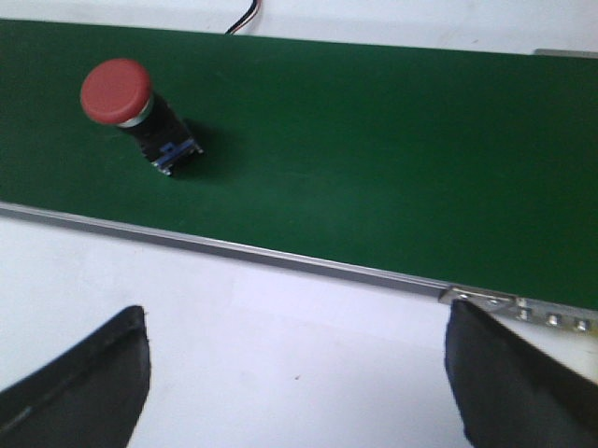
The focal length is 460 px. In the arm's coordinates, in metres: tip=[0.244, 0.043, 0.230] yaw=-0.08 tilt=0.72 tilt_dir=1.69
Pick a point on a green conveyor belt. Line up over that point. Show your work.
Green conveyor belt: at (433, 163)
Where the gripper would land: (361, 362)
Gap right in the picture ≈ 0.054 m
Gap up in the picture ≈ 0.109 m
Picture right, in the arm's axes = (cos(yaw), sin(yaw)) = (cos(-0.08), sin(-0.08)) = (0.997, -0.080)
Picture up, in the arm's axes = (-sin(yaw), cos(yaw)) = (0.080, 0.997)
Move = gap right × picture right + gap up × picture up = 0.054 × (0.997, -0.080) + 0.109 × (0.080, 0.997) = (0.063, 0.104) m
Goal = tip + move = (0.244, 0.043) + (0.063, 0.104) = (0.307, 0.147) m
Length of the move = √(0.063² + 0.104²) = 0.122 m
Already lined up (within 0.02 m)? 0.122 ≥ 0.02, so no
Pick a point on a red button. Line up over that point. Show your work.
Red button: at (117, 88)
Where the gripper would land: (361, 362)
Gap right in the picture ≈ -0.103 m
Gap up in the picture ≈ 0.129 m
Picture right, in the arm's axes = (cos(yaw), sin(yaw)) = (cos(-0.08), sin(-0.08)) = (0.997, -0.080)
Picture up, in the arm's axes = (-sin(yaw), cos(yaw)) = (0.080, 0.997)
Move = gap right × picture right + gap up × picture up = -0.103 × (0.997, -0.080) + 0.129 × (0.080, 0.997) = (-0.092, 0.137) m
Goal = tip + move = (0.244, 0.043) + (-0.092, 0.137) = (0.152, 0.180) m
Length of the move = √((-0.092)² + 0.137²) = 0.165 m
Already lined up (within 0.02 m)? 0.165 ≥ 0.02, so no
